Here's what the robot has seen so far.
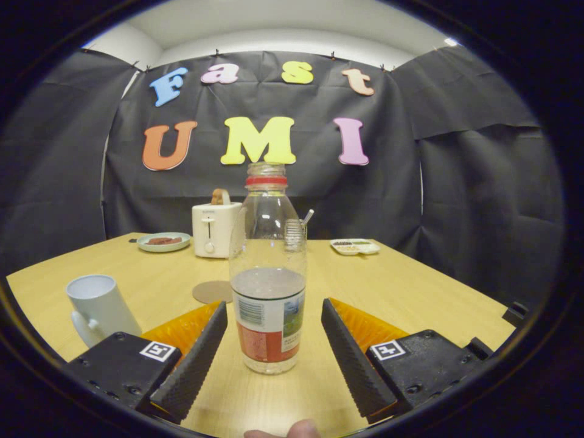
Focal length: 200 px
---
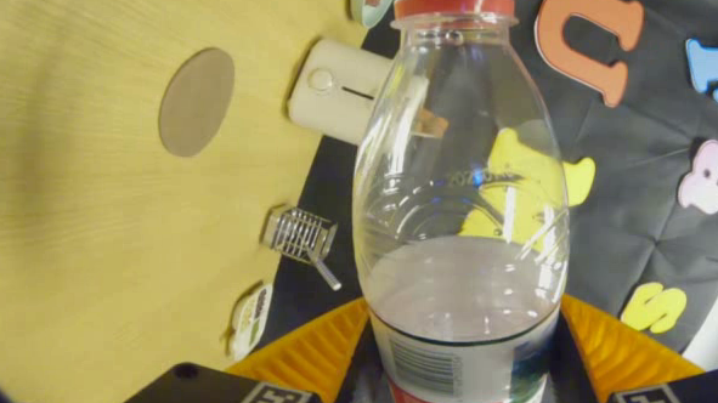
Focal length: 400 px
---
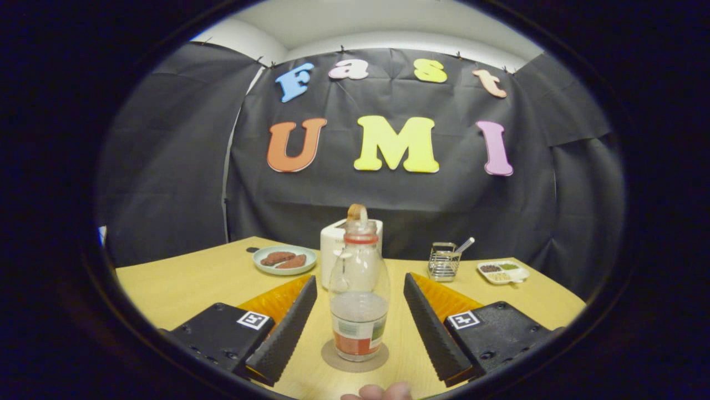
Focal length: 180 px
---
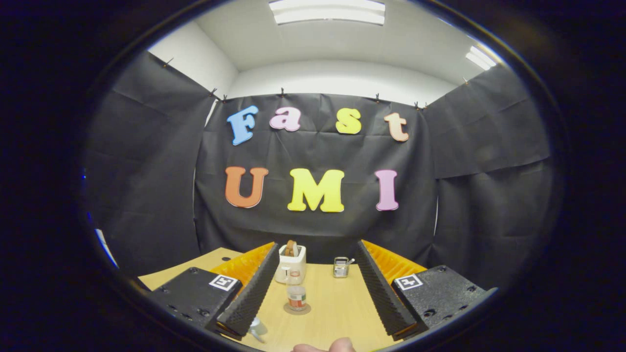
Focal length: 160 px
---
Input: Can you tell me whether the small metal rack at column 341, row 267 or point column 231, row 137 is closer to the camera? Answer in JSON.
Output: {"value": "small metal rack at column 341, row 267"}
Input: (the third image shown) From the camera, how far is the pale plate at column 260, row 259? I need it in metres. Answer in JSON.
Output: {"value_m": 0.477}
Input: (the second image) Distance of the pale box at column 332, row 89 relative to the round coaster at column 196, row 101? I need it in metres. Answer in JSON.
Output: {"value_m": 0.205}
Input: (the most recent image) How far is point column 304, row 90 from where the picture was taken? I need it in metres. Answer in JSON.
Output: {"value_m": 1.292}
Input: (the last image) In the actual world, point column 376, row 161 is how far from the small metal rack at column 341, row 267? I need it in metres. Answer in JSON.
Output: {"value_m": 0.770}
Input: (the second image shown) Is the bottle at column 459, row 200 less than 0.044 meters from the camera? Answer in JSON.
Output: {"value": false}
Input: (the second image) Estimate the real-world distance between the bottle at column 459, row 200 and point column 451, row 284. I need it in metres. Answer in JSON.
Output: {"value_m": 0.025}
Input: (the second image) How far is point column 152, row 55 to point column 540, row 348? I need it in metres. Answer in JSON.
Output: {"value_m": 0.248}
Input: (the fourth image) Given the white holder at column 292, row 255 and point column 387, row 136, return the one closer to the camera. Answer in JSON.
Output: {"value": "white holder at column 292, row 255"}
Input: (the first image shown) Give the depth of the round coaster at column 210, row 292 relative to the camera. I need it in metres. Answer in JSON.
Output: {"value_m": 0.320}
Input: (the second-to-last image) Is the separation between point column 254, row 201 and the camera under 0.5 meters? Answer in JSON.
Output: {"value": false}
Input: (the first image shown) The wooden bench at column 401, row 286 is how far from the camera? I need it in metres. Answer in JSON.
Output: {"value_m": 0.347}
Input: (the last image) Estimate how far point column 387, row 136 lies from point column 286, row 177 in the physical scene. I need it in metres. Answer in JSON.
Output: {"value_m": 0.784}
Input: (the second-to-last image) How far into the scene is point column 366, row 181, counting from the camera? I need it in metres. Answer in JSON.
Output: {"value_m": 0.694}
